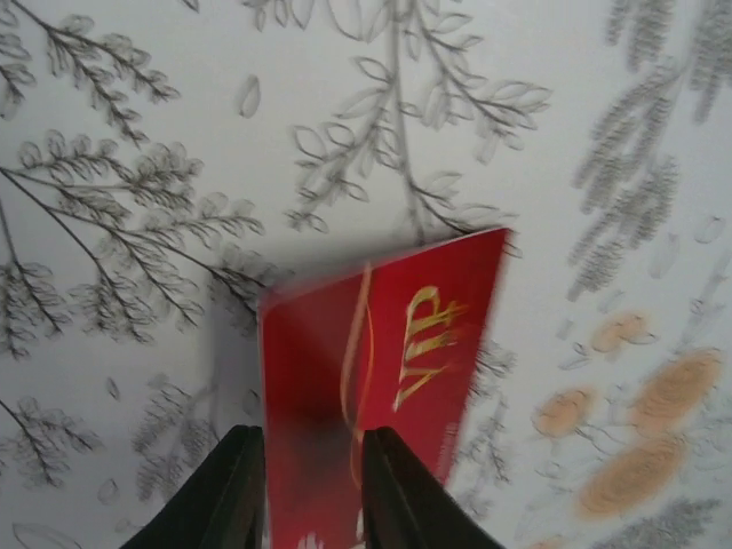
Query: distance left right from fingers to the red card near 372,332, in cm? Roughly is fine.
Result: 1 centimeter to the right
